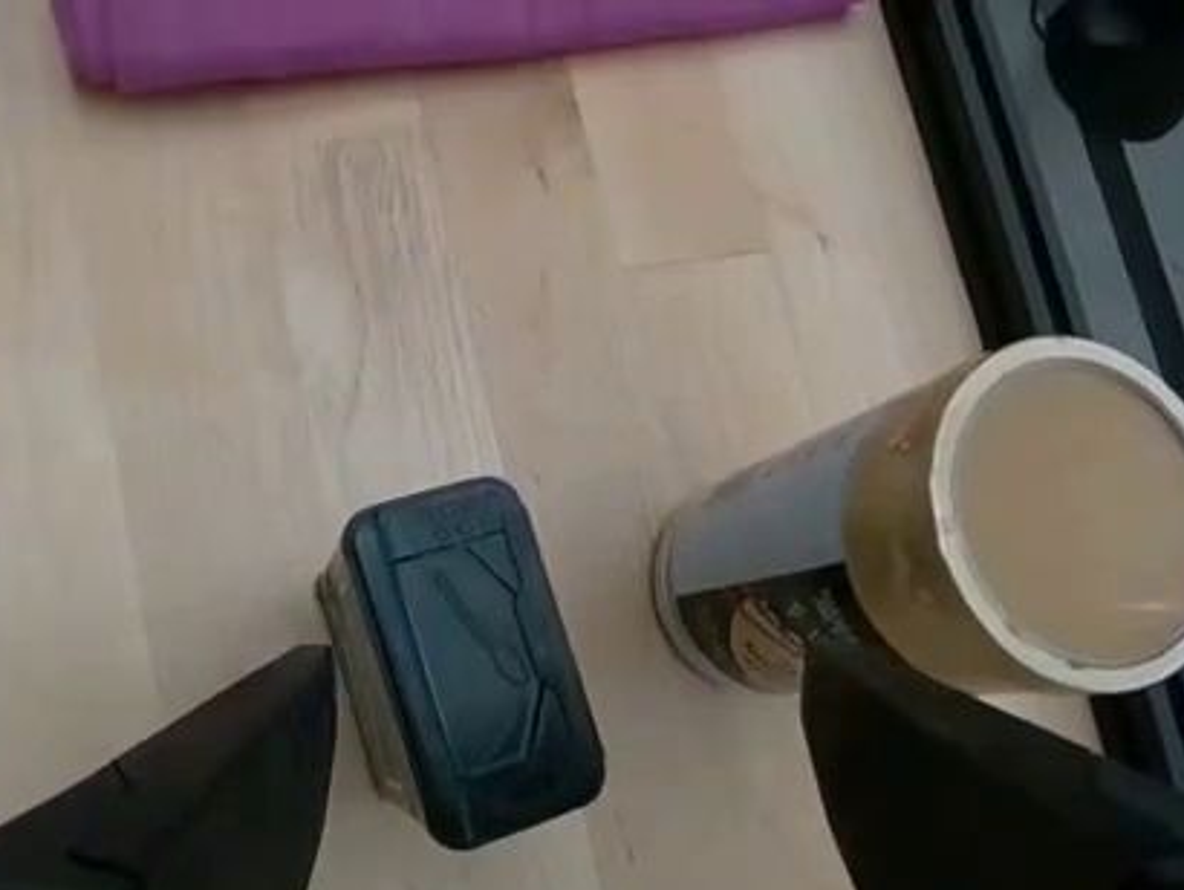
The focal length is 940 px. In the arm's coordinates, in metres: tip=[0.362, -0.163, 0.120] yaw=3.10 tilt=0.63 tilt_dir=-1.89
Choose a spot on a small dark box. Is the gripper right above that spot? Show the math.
Small dark box: at (454, 654)
Spot straight below the gripper: (482, 704)
Offset right in the picture: about -0.004 m
Offset up in the picture: about 0.009 m
Picture right, in the arm's axes = (cos(yaw), sin(yaw)) = (cos(3.10), sin(3.10)) = (-0.999, 0.042)
Picture up, in the arm's axes = (-sin(yaw), cos(yaw)) = (-0.042, -0.999)
Move = offset right * picture right + offset up * picture up = -0.004 * (-0.999, 0.042) + 0.009 * (-0.042, -0.999) = (0.004, -0.009) m
New position = tip + move = (0.362, -0.163) + (0.004, -0.009) = (0.366, -0.172) m
Length of the move = sqrt(0.004^2 + (-0.009)^2) = 0.010 m
Lined up (within 0.02 m)? 0.010 < 0.02, so yes
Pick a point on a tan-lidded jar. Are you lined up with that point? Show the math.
Tan-lidded jar: at (986, 533)
Spot straight below the gripper: (482, 704)
Offset right in the picture: about 0.074 m
Offset up in the picture: about 0.026 m
Picture right, in the arm's axes = (cos(yaw), sin(yaw)) = (cos(3.10), sin(3.10)) = (-0.999, 0.042)
Picture up, in the arm's axes = (-sin(yaw), cos(yaw)) = (-0.042, -0.999)
Move = offset right * picture right + offset up * picture up = 0.074 * (-0.999, 0.042) + 0.026 * (-0.042, -0.999) = (-0.075, -0.023) m
New position = tip + move = (0.362, -0.163) + (-0.075, -0.023) = (0.287, -0.186) m
Length of the move = sqrt((-0.075)^2 + (-0.023)^2) = 0.078 m
Lined up (within 0.02 m)? 0.078 >= 0.02, so no
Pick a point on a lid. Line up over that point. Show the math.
Lid: at (1084, 489)
Spot straight below the gripper: (482, 704)
Offset right in the picture: about 0.094 m
Offset up in the picture: about 0.035 m
Picture right, in the arm's axes = (cos(yaw), sin(yaw)) = (cos(3.10), sin(3.10)) = (-0.999, 0.042)
Picture up, in the arm's axes = (-sin(yaw), cos(yaw)) = (-0.042, -0.999)
Move = offset right * picture right + offset up * picture up = 0.094 * (-0.999, 0.042) + 0.035 * (-0.042, -0.999) = (-0.095, -0.031) m
New position = tip + move = (0.362, -0.163) + (-0.095, -0.031) = (0.267, -0.194) m
Length of the move = sqrt((-0.095)^2 + (-0.031)^2) = 0.100 m
Already lined up (within 0.02 m)? 0.100 >= 0.02, so no
